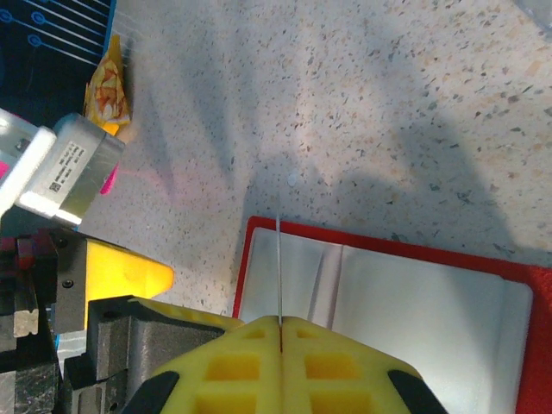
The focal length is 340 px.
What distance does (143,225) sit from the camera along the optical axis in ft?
1.122

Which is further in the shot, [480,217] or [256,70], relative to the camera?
[256,70]

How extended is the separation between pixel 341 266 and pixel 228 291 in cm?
9.3

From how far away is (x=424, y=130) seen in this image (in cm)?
14.3

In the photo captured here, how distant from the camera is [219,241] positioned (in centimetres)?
24.1

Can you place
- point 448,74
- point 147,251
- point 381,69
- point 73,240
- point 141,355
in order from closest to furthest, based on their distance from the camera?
point 141,355
point 448,74
point 381,69
point 73,240
point 147,251

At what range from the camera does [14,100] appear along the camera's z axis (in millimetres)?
518

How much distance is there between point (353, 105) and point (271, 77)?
0.076 metres

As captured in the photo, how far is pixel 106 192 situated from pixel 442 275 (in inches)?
16.85

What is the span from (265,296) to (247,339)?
0.122 meters

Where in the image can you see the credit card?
(279, 263)

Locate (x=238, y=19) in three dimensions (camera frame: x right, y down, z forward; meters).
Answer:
(-0.031, -0.151, 0.264)

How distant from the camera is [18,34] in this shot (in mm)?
518

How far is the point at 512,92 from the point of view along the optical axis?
0.121 meters

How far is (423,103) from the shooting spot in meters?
0.145

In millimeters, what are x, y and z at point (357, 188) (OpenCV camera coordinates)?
(39, -11, 163)

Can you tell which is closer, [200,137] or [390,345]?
[390,345]

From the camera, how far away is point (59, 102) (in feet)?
1.837
